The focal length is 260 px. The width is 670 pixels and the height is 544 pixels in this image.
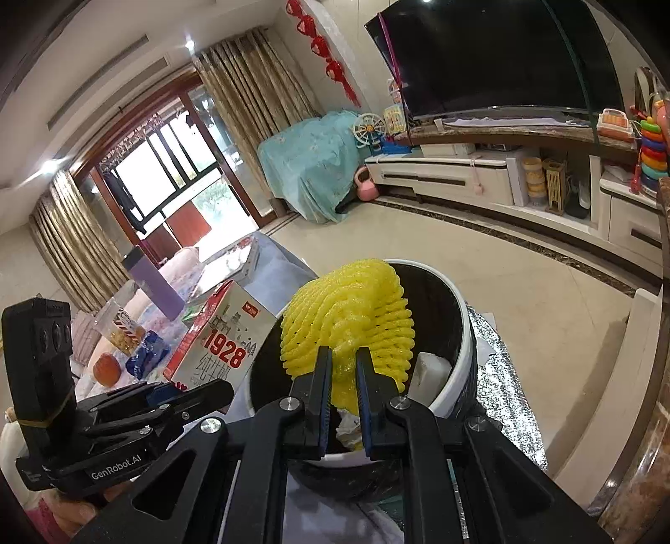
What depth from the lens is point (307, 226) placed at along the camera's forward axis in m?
1.992

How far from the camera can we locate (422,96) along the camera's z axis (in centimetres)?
102.7

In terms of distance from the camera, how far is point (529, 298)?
0.650 m

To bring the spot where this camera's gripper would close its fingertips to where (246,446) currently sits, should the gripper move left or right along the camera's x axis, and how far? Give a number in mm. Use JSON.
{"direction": "left", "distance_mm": 26}

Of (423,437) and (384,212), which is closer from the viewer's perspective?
(423,437)

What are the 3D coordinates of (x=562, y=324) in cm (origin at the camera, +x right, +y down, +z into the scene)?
(62.4, 10.5, 52.7)

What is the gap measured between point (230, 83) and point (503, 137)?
95.13 inches

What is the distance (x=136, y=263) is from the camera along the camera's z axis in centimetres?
43.2

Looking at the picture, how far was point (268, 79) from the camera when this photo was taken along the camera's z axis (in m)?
1.881

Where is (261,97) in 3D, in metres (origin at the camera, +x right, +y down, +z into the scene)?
(-0.786, -1.867, 1.947)

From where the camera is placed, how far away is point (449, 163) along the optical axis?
1012mm

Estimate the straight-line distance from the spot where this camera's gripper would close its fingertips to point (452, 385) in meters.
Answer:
0.065

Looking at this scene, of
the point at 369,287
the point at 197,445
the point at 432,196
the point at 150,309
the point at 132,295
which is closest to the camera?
the point at 197,445

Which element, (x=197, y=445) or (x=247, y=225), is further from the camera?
(x=247, y=225)

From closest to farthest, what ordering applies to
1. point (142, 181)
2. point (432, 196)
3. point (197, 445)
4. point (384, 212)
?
point (197, 445) → point (432, 196) → point (384, 212) → point (142, 181)

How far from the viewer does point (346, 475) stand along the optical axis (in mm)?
134

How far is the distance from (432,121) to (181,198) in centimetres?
356.7

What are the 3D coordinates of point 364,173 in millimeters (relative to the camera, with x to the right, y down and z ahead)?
(167, -823, 1726)

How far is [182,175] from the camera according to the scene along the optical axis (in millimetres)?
3065

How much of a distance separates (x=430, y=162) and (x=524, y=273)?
719 millimetres

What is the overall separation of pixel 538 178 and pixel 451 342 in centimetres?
95.3

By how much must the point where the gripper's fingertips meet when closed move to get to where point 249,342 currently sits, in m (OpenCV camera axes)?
(-0.066, 0.003, 0.044)

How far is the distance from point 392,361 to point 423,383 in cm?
8.7

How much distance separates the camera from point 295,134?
1.946 metres

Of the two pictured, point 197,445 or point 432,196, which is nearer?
point 197,445

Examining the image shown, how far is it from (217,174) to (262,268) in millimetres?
3683

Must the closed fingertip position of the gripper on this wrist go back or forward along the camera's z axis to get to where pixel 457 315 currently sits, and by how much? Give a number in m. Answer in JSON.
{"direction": "forward", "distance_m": 0.043}
